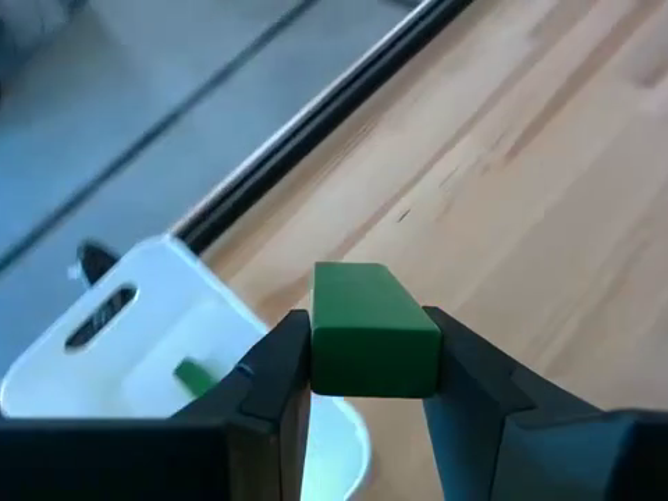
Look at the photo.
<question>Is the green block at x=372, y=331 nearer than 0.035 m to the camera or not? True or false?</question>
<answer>false</answer>
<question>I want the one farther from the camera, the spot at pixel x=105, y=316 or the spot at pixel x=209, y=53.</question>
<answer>the spot at pixel x=209, y=53</answer>
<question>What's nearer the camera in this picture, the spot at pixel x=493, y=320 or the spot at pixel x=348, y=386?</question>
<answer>the spot at pixel x=348, y=386</answer>
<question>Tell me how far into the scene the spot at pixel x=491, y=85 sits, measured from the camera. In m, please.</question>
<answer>0.390 m</answer>
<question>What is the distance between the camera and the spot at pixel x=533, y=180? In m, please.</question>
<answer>0.338 m</answer>
